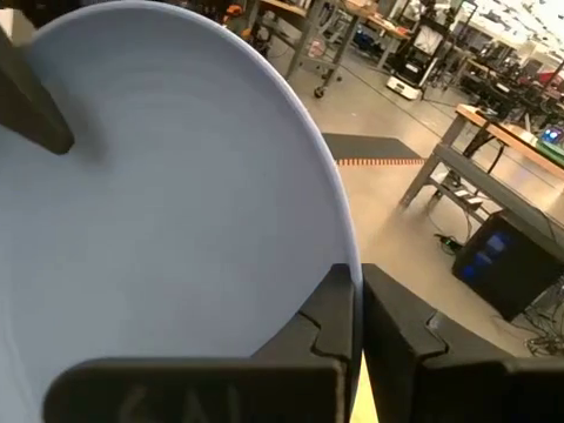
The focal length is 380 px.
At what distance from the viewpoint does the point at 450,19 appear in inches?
194.51

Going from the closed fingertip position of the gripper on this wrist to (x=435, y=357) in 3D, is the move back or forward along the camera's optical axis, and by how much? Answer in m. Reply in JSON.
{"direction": "back", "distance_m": 0.052}

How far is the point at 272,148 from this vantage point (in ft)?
0.411

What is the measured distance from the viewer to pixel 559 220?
2.154m

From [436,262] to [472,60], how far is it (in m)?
3.824

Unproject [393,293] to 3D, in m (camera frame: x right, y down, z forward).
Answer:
(0.025, 0.018, 0.082)

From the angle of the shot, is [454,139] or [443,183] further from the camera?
[443,183]

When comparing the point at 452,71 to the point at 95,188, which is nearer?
the point at 95,188

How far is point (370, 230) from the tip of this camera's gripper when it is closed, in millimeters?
2332

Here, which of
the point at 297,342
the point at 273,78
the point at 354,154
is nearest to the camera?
the point at 297,342

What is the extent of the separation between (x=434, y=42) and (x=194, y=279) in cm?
595.2

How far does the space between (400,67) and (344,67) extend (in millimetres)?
878

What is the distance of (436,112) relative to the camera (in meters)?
5.391

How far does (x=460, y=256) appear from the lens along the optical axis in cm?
229.4

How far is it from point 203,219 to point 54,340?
92 millimetres

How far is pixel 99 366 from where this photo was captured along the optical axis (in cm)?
3.6

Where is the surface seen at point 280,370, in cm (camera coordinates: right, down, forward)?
(0.0, 1.5, 3.5)

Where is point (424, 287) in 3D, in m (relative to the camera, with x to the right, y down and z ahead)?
(0.818, 0.434, 2.115)

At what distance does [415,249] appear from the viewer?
2402 mm

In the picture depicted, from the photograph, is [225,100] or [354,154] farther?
[354,154]

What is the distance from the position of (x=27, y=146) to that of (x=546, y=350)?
8.726 feet

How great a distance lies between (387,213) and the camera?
8.659 ft

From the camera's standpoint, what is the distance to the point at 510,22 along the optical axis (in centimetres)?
453.0

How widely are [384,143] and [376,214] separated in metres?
1.370

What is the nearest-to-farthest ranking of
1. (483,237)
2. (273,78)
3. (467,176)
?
(273,78)
(483,237)
(467,176)

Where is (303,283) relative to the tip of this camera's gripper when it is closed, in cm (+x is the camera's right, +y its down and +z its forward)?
(-1.3, 0.4, 1.7)

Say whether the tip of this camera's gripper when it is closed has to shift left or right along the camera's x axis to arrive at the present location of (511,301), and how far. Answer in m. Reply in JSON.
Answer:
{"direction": "right", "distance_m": 1.328}
